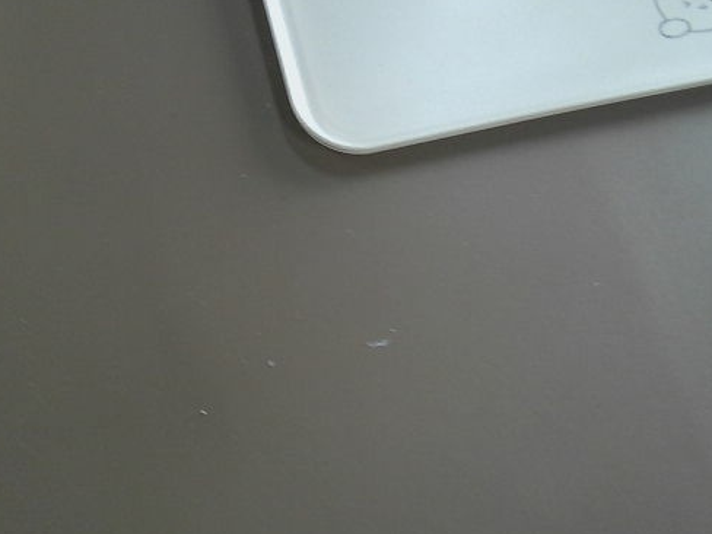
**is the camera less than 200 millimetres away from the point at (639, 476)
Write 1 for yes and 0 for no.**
0

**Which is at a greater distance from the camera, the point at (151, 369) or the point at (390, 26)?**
The point at (390, 26)

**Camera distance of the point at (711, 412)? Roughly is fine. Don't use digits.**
Three hundred twenty-six millimetres

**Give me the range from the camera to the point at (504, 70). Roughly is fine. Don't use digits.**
Three hundred seventy-three millimetres

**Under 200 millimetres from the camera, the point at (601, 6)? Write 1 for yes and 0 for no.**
0

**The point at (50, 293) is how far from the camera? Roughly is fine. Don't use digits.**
Three hundred twenty-five millimetres

